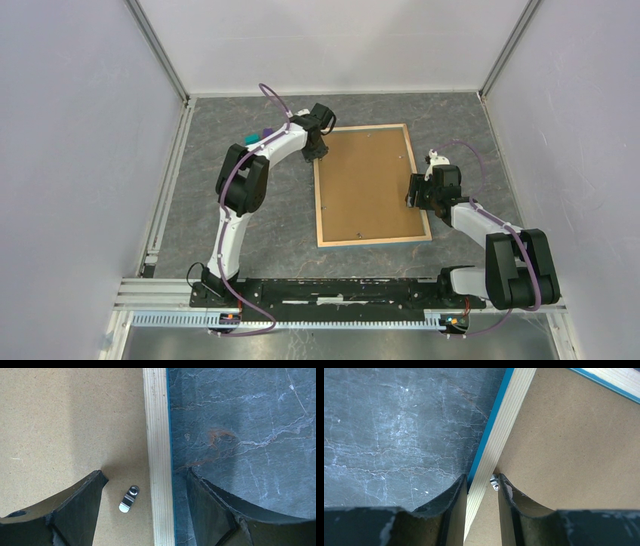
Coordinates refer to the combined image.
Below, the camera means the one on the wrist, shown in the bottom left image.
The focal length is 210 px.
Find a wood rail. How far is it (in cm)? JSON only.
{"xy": [155, 406], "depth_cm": 13.0}
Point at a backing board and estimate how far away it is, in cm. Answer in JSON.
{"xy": [38, 397], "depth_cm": 15.1}
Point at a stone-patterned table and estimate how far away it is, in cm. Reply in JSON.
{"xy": [257, 406], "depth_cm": 13.9}
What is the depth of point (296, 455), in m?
0.14
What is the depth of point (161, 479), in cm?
13.8
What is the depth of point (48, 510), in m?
0.08
